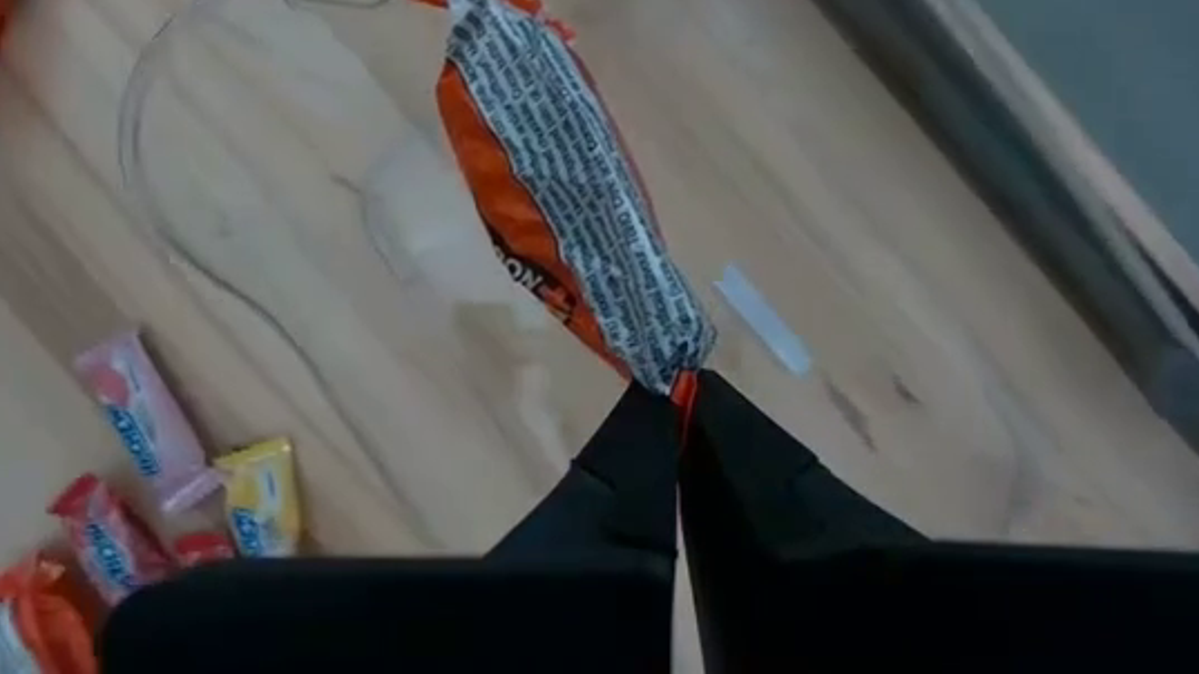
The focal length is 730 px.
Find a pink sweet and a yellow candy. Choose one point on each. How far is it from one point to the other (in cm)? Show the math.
Pink sweet: pixel (117, 371), depth ~ 23.6 cm
Yellow candy: pixel (264, 509), depth ~ 23.2 cm
Offset in the image plane ~ 6.7 cm
Depth offset = 23.6 - 23.2 = 0.4 cm
Distance = sqrt(offset in the image plane**2 + depth offset**2) = sqrt(6.7**2 + 0.4**2) = 6.7 cm
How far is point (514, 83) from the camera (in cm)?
10.3
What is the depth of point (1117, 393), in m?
0.243
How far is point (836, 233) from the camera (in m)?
0.244
